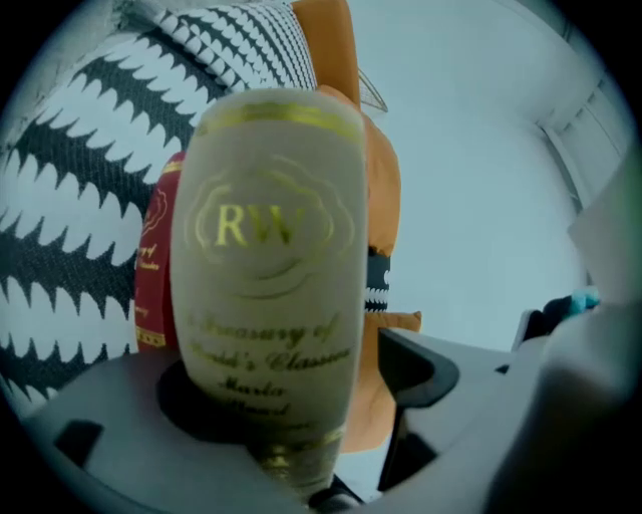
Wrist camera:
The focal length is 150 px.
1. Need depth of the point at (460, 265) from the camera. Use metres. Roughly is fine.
0.50 metres
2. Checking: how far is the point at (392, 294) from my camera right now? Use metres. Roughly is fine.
0.52 metres
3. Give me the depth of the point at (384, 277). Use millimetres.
486 millimetres
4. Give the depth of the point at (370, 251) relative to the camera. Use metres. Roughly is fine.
0.49 metres
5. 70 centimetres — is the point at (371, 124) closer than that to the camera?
yes
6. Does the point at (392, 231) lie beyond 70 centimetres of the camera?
no
